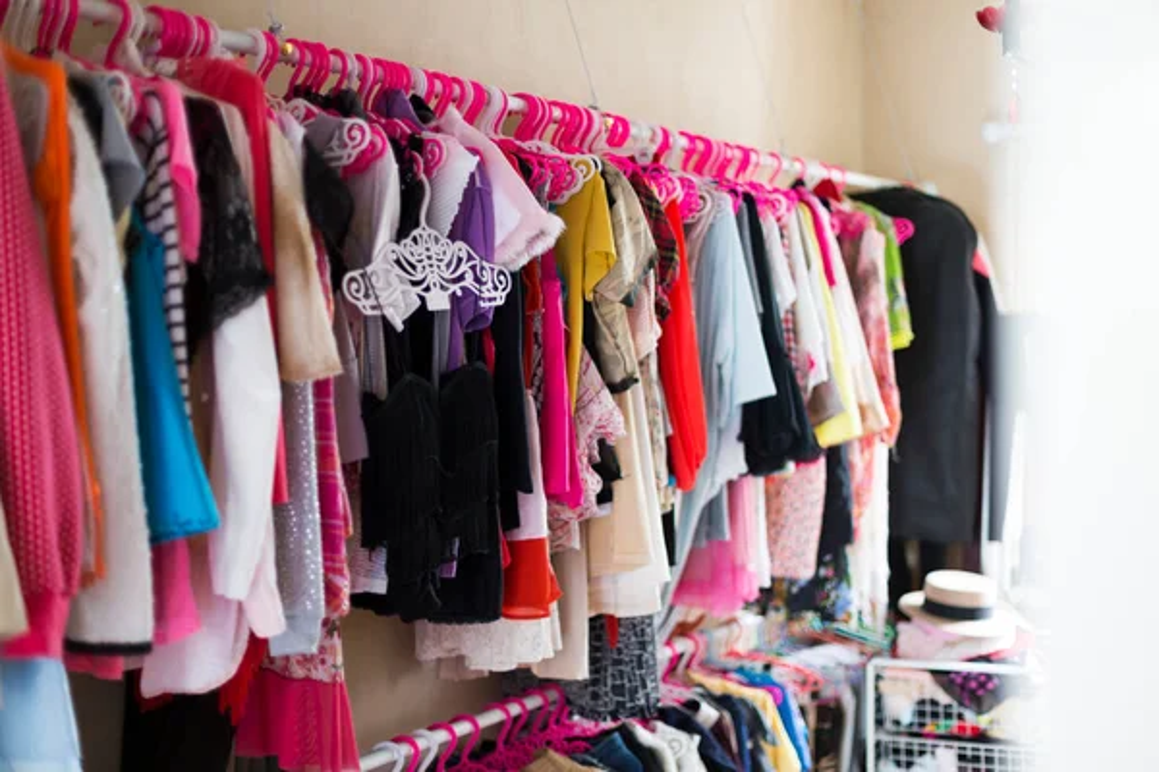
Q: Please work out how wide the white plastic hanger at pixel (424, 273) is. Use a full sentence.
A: From the image, the width of the white plastic hanger at pixel (424, 273) is estimated at 0.34 m.
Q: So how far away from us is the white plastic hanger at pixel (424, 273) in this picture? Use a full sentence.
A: From the lens, the white plastic hanger at pixel (424, 273) is about 3.68 m away.
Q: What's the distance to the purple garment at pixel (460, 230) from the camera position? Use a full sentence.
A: The depth at the purple garment at pixel (460, 230) is 3.82 m.
